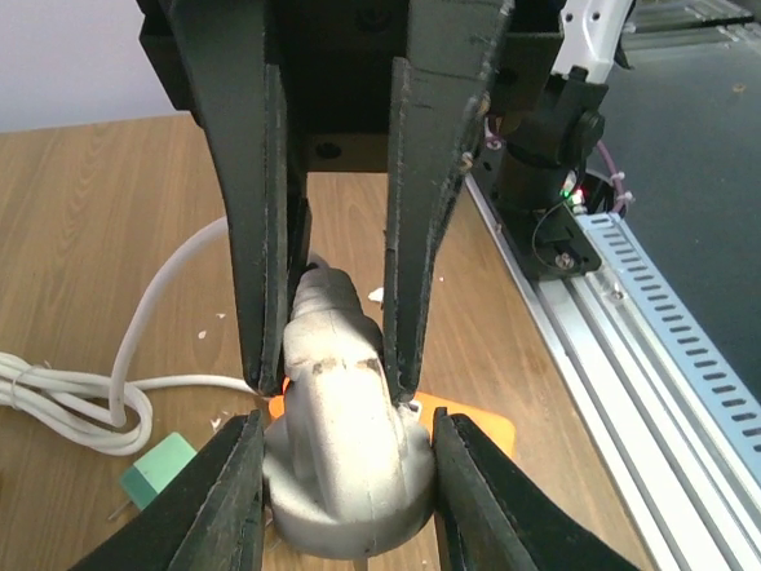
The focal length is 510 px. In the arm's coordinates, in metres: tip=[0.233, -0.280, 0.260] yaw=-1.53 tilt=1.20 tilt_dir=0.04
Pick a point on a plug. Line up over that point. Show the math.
Plug: pixel (345, 455)
Going straight down, the gripper lands at: (353, 448)
Gap right in the image ≈ -0.001 m
Gap up in the image ≈ -0.006 m
Image right, in the arm's axes = (cos(yaw), sin(yaw)) = (cos(-1.53), sin(-1.53)) = (0.041, -0.999)
Image up, in the arm's axes = (-sin(yaw), cos(yaw)) = (0.999, 0.041)
Move = gap right × image right + gap up × image up = -0.001 × (0.041, -0.999) + (-0.006) × (0.999, 0.041) = (-0.006, 0.001) m
New position = tip + move = (0.233, -0.280) + (-0.006, 0.001) = (0.227, -0.279) m
Distance to move = √((-0.006)² + 0.001²) = 0.006 m
Already lined up (within 0.02 m)? 0.006 < 0.02, so yes
